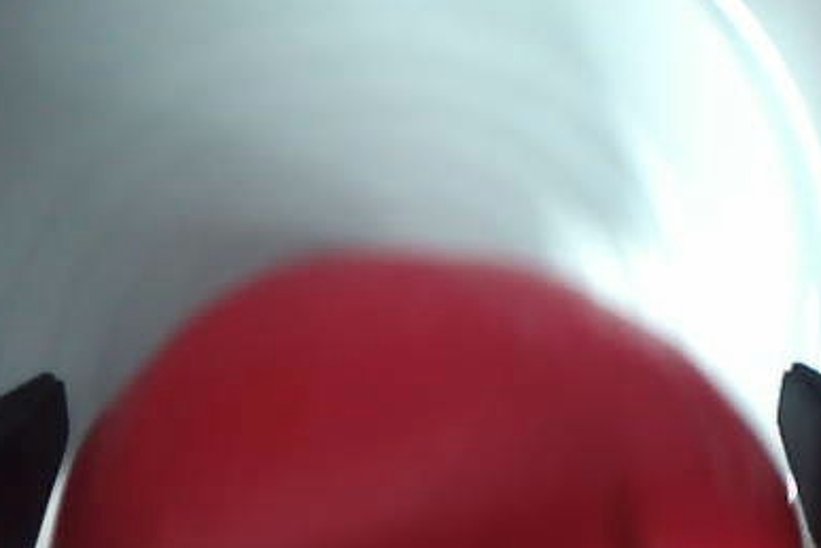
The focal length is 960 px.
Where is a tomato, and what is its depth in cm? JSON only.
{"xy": [395, 461], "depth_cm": 10.7}
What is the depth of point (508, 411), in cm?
11.3
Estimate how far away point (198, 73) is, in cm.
12.2
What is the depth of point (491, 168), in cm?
13.6
